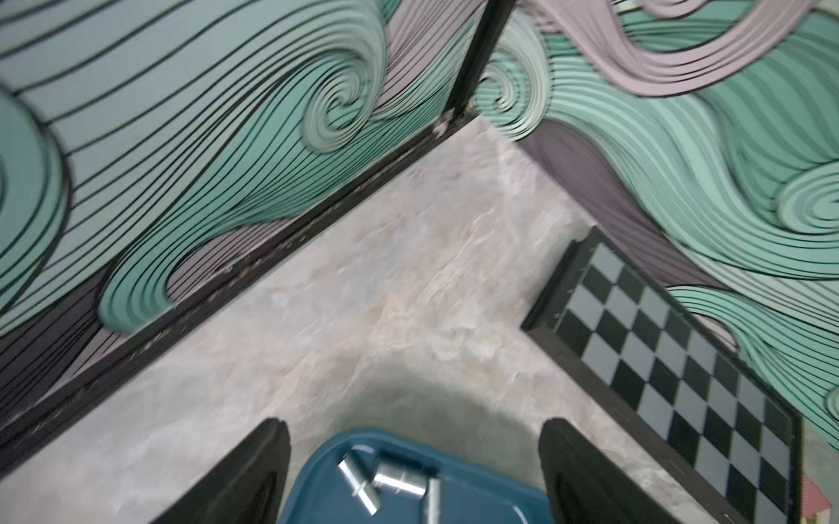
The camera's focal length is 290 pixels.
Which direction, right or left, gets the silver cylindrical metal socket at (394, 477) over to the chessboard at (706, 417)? right
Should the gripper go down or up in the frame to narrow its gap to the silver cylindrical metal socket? down
